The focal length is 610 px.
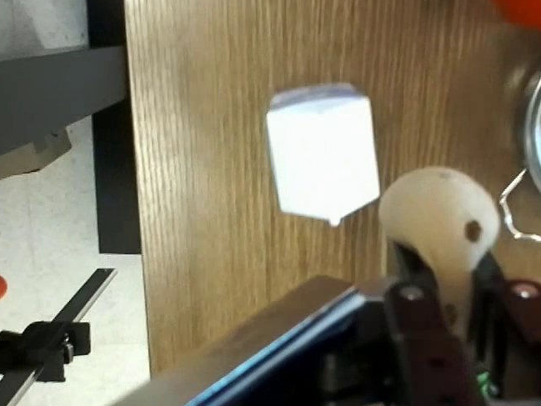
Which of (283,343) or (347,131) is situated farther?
(347,131)

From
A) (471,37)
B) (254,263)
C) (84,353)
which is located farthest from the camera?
(84,353)

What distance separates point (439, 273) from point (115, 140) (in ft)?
3.103

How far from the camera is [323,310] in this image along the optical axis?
11.6cm

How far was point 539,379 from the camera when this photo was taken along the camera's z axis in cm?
9.9

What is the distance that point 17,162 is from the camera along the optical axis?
907 millimetres

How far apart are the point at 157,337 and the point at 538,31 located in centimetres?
25.7

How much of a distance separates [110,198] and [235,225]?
784 mm

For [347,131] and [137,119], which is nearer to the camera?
[347,131]

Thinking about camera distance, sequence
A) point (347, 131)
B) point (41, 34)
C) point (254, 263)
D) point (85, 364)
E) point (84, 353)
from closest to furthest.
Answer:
point (347, 131), point (254, 263), point (84, 353), point (41, 34), point (85, 364)

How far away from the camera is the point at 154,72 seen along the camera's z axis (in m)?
0.306

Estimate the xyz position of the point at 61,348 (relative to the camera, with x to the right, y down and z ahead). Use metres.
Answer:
(-0.135, 0.096, 0.418)

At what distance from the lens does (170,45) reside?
302 millimetres

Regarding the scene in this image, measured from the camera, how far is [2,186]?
1.071m

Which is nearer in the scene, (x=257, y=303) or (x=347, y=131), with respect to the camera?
(x=347, y=131)

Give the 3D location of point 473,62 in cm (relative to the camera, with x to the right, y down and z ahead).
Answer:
(10.1, -7.0, 29.6)

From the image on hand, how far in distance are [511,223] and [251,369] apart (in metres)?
0.255

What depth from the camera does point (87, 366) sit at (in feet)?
3.965

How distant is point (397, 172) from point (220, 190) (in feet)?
0.303

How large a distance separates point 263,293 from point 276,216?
45 mm

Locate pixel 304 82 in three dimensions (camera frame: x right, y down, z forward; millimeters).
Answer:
(17, -60, 304)

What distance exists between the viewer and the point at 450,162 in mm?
310

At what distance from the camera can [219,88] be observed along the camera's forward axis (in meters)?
0.307
